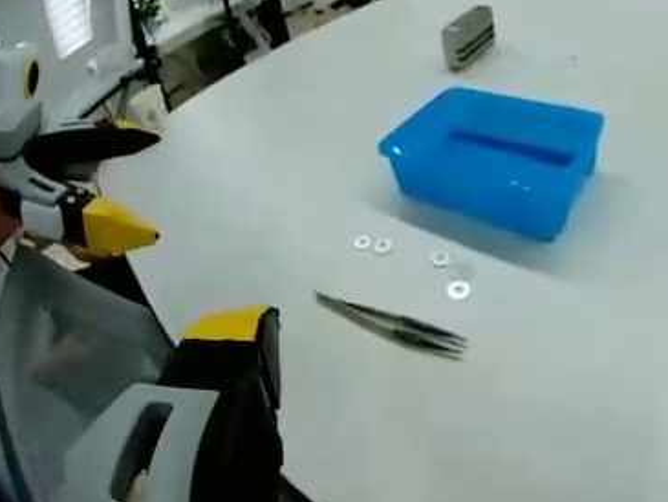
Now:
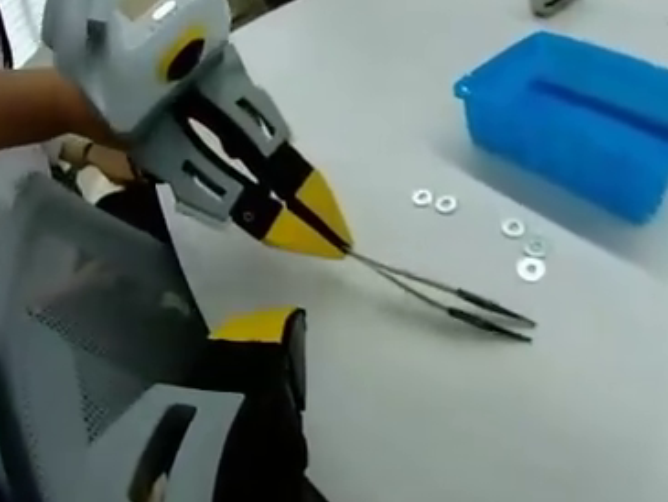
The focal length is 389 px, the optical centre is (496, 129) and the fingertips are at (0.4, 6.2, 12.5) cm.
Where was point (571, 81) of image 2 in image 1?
[482, 128]
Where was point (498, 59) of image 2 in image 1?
[417, 117]
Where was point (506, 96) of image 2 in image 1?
[425, 149]
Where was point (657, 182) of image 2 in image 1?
[562, 205]
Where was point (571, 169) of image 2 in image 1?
[486, 204]
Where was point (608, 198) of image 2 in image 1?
[520, 224]
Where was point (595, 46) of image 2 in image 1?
[500, 95]
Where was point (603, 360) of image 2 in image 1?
[527, 359]
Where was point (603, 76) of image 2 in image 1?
[508, 119]
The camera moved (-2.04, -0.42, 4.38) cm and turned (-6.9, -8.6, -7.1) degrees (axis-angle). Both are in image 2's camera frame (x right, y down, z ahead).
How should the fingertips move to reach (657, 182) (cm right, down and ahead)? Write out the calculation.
Same point in image 1: (562, 205)
Lens distortion: too large to triangulate
Depth by eye: about 20.7 cm
Right of the camera: about 9.2 cm
Down from the camera: about 3.0 cm
From the fingertips = (right, down, depth) - fingertips = (9.2, 3.0, 20.7) - (0.4, 6.2, 12.5) = (8.8, -3.2, 8.2) cm
Between the fingers? no
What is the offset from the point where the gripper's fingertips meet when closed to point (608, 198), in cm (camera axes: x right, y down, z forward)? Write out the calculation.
Same point in image 1: (520, 224)
Lens distortion: too large to triangulate
Depth by eye: about 24.3 cm
Right of the camera: about 7.3 cm
Down from the camera: about 4.5 cm
From the fingertips = (right, down, depth) - fingertips = (7.3, 4.5, 24.3) - (0.4, 6.2, 12.5) = (6.9, -1.7, 11.8) cm
Between the fingers? no
